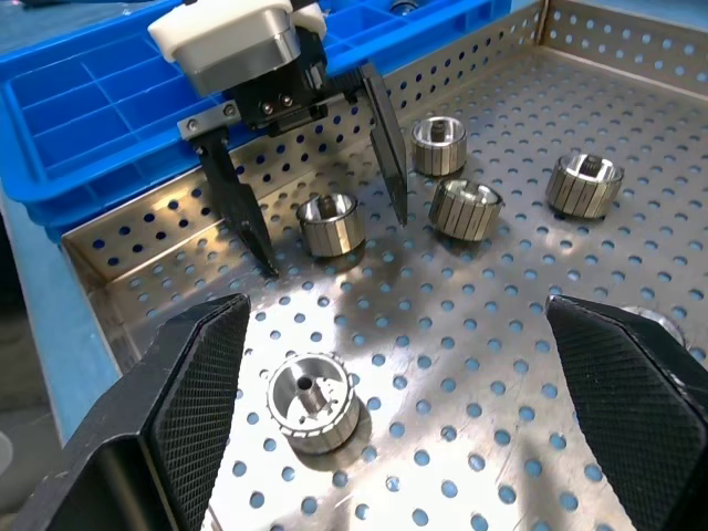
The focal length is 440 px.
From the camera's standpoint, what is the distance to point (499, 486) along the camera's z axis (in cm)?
16.2

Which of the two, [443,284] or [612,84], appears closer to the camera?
[443,284]

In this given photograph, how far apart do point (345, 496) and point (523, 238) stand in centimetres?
15.9

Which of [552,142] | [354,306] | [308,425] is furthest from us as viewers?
[552,142]

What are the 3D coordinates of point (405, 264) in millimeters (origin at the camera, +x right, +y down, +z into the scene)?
(30, -2, 236)

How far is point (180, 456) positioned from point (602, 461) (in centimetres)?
7.4

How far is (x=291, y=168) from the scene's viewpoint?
0.933 feet

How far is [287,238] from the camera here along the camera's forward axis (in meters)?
0.259

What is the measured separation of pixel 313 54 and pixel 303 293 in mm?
123

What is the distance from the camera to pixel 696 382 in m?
0.064

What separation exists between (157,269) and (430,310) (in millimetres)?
158

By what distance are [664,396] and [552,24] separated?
1.279 ft

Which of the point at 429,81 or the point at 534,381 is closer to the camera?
the point at 534,381

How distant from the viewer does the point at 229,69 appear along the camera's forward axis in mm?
173

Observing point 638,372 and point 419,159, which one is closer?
point 638,372

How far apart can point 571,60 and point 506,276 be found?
240mm

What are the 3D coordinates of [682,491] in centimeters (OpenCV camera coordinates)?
(4.7, 3.2, 6.1)

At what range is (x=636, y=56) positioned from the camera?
0.322m

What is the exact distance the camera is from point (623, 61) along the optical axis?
328mm

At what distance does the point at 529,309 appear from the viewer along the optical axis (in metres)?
0.209

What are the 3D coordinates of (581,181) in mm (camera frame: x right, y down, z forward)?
(121, -45, 225)

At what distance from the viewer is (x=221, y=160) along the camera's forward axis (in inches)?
9.12

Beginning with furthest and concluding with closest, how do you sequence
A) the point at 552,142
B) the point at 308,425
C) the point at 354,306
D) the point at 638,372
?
the point at 552,142
the point at 354,306
the point at 308,425
the point at 638,372
